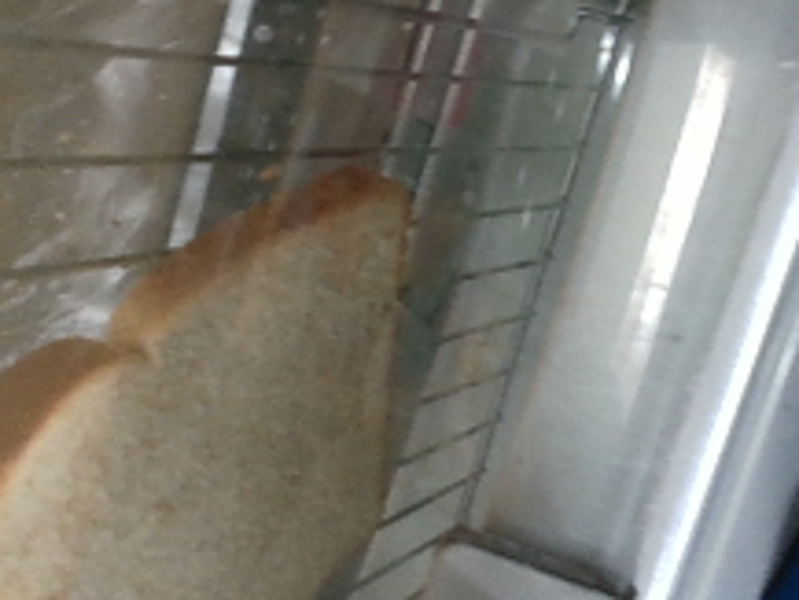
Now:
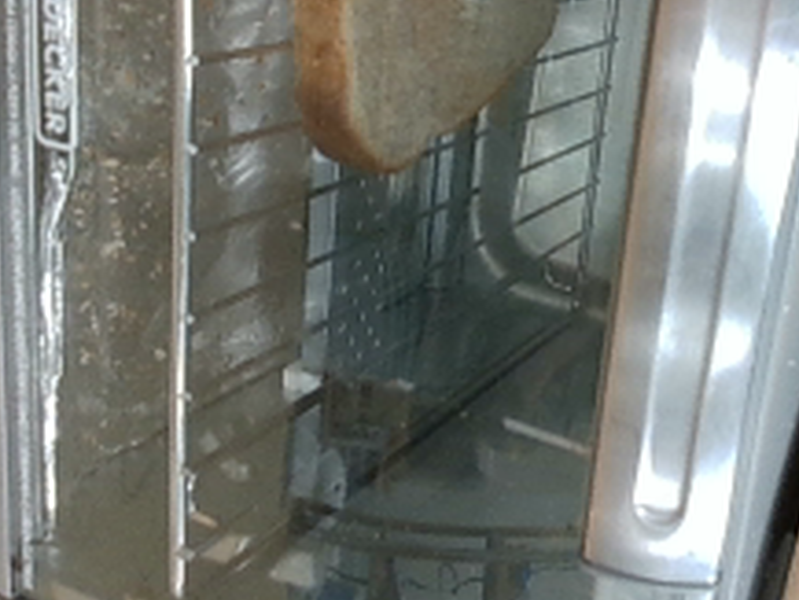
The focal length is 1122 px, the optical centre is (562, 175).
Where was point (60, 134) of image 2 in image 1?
out of view
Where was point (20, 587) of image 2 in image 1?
out of view
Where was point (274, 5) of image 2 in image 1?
out of view
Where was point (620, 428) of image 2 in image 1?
out of view
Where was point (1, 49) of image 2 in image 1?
out of view
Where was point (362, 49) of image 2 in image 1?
out of view
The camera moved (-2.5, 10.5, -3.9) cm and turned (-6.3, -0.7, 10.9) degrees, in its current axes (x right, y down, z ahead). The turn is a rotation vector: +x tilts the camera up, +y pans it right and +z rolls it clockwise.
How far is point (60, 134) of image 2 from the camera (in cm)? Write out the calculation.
Match in image 1: out of view, so can't triangulate
Depth by eye ≈ 24.6 cm
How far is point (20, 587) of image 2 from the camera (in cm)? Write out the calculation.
Match in image 1: out of view, so can't triangulate
Depth by eye ≈ 26.6 cm
